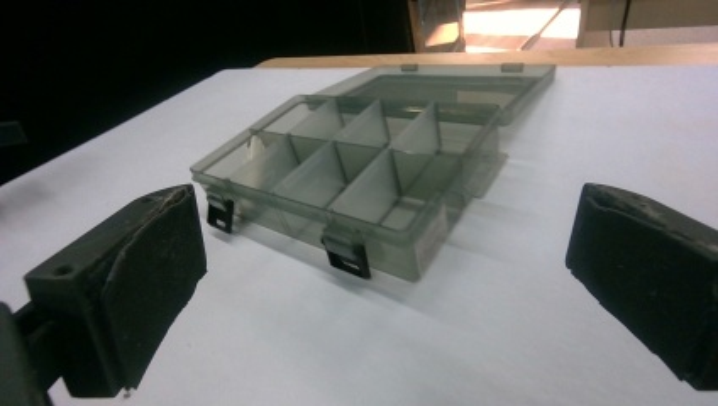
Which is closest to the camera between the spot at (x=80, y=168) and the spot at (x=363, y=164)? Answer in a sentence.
Pretty sure it's the spot at (x=363, y=164).
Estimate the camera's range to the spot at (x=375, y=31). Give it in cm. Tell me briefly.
About 131.5 centimeters from the camera.
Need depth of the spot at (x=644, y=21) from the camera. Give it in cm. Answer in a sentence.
Its depth is about 109.2 centimeters.
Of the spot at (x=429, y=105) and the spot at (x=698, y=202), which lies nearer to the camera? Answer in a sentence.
The spot at (x=698, y=202) sits closer.
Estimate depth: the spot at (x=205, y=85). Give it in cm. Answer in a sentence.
I'd estimate 63.5 centimeters.
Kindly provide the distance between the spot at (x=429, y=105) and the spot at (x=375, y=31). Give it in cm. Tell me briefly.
Best guess: 118.5 centimeters.
